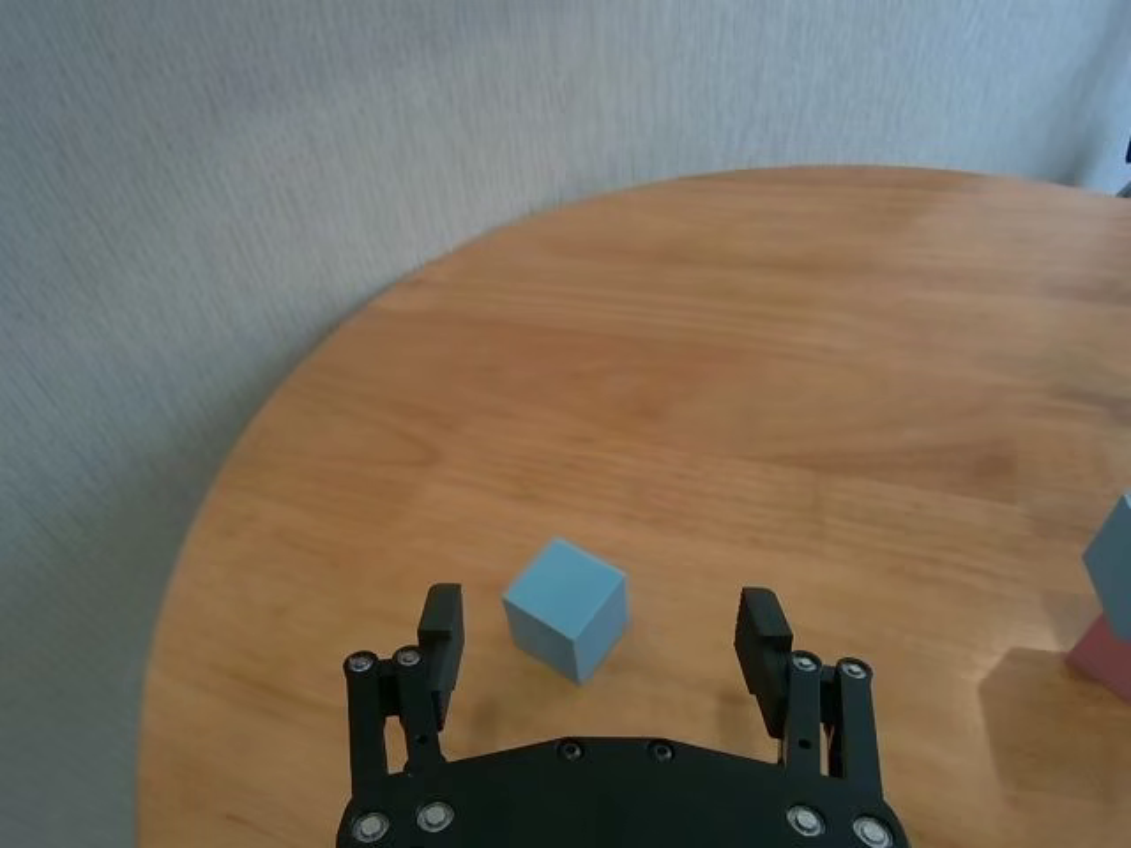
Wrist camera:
[INFO] breadth of the loose light blue cube: 4.2 centimeters.
[INFO] range to the loose light blue cube: 22.3 centimeters.
